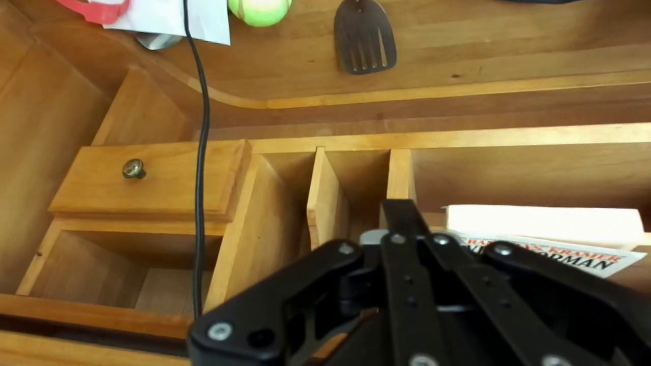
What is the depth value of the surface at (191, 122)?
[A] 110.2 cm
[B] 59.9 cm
B
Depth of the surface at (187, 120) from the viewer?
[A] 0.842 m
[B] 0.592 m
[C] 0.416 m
B
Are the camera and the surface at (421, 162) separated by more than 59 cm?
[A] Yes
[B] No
B
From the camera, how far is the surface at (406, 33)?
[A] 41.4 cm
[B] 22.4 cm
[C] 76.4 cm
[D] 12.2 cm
A
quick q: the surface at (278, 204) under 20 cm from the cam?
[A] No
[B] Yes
A
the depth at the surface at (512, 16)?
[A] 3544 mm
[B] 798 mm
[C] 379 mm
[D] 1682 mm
C
